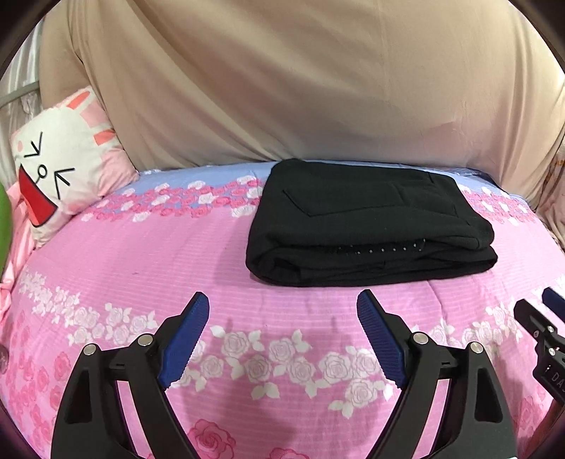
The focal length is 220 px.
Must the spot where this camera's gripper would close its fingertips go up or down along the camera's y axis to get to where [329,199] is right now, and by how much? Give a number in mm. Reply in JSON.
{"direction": "up", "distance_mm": 75}

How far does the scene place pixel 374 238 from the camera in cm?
17.9

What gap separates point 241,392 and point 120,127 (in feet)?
2.10

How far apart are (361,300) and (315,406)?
0.10 meters

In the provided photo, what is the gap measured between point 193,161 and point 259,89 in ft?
0.86

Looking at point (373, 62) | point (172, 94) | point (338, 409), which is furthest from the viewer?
point (172, 94)

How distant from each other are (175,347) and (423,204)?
25.5cm

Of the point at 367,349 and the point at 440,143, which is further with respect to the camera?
the point at 440,143

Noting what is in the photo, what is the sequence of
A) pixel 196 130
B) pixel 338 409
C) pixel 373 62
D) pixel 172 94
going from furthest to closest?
pixel 196 130 → pixel 172 94 → pixel 373 62 → pixel 338 409

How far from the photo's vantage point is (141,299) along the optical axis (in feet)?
0.67

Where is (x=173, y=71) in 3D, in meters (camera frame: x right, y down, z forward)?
(-0.216, -0.328, 0.298)

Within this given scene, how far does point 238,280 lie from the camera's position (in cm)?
22.8

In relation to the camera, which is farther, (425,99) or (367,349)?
(425,99)

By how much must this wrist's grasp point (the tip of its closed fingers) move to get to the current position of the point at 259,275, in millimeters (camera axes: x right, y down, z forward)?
(-22, 3, 79)

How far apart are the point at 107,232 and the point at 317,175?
0.39 metres

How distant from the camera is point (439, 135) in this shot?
1.104ft

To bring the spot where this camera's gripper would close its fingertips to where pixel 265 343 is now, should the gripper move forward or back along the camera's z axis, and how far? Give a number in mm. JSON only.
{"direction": "forward", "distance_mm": 41}

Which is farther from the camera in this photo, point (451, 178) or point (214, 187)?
point (214, 187)

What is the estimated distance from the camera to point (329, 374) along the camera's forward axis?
0.479 ft

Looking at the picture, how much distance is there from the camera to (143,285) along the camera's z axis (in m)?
0.22

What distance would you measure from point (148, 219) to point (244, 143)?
0.25 m

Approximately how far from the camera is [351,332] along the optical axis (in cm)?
17.4

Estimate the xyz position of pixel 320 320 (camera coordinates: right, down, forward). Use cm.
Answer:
(3.5, 7.7, 18.7)

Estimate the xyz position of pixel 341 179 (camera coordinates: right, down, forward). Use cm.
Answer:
(8.2, -7.9, 28.5)

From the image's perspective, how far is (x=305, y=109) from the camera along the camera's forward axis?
0.35 m

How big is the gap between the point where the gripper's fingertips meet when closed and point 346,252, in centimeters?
8.7

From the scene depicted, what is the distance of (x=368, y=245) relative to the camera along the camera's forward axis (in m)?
0.19
